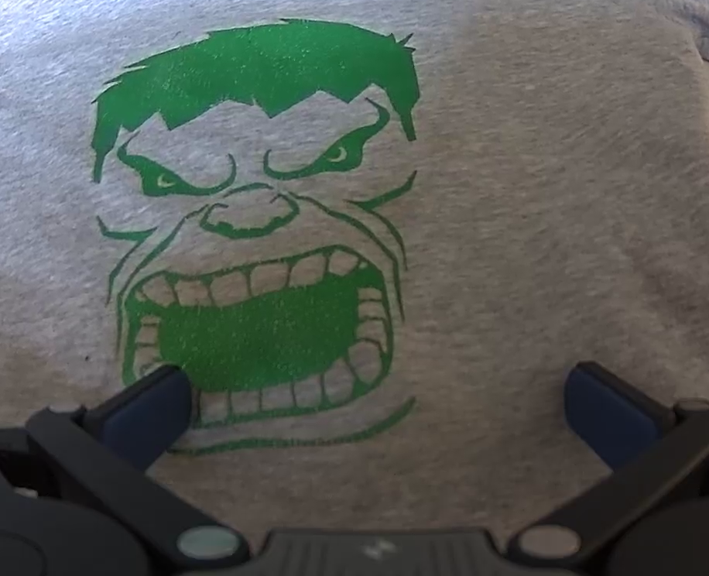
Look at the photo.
How far would I have to move to get from the spot at pixel (x=274, y=74) to the spot at pixel (x=534, y=444) in a straight line? Use millimeters.
164 mm.
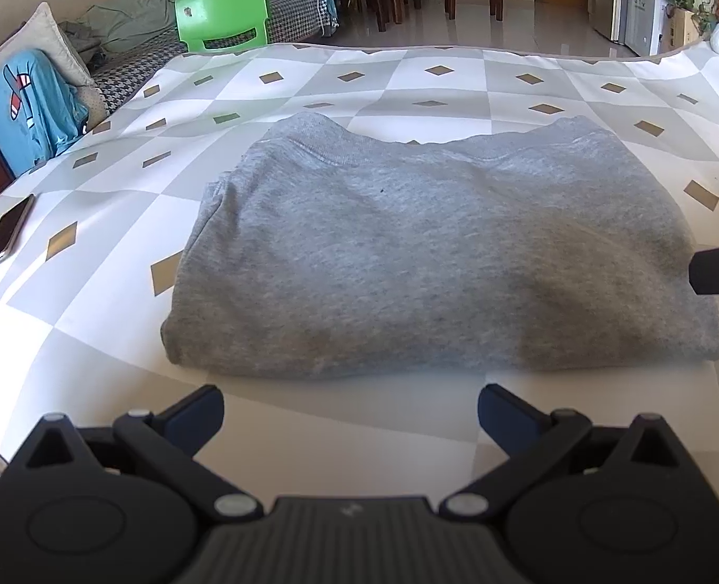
How far would I have to move to get from the spot at pixel (x=448, y=59) to the spot at pixel (x=106, y=255) in a straight line? Use millimeters.
709 mm.
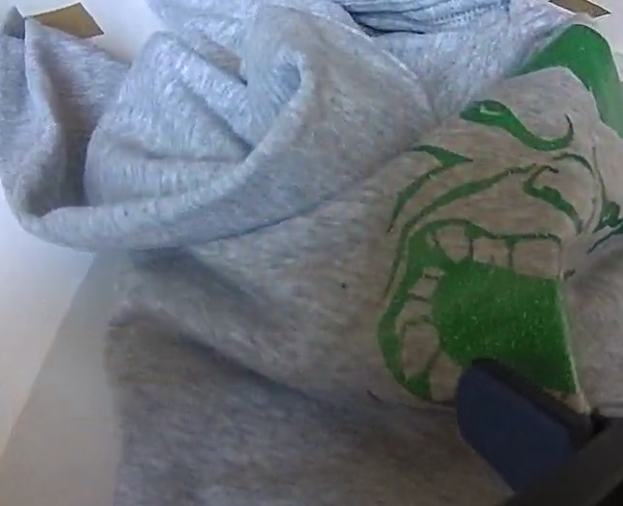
How far would I have to move to get from the spot at pixel (x=365, y=240) to the spot at pixel (x=69, y=341) in a straight line? Use millimeters.
121 mm.
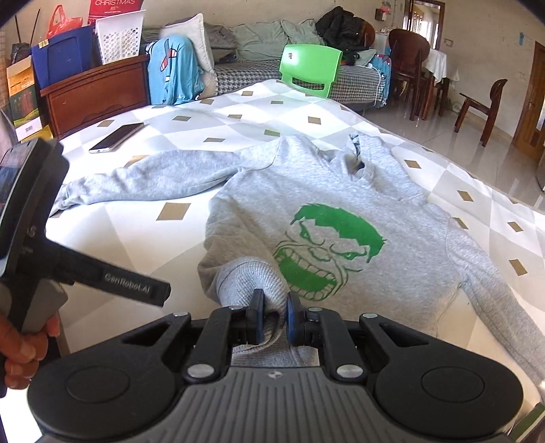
How far would I have to move to get from the spot at pixel (x=222, y=62) to the spot at pixel (x=392, y=315) in a straight line? Use millimeters.
1397 mm.
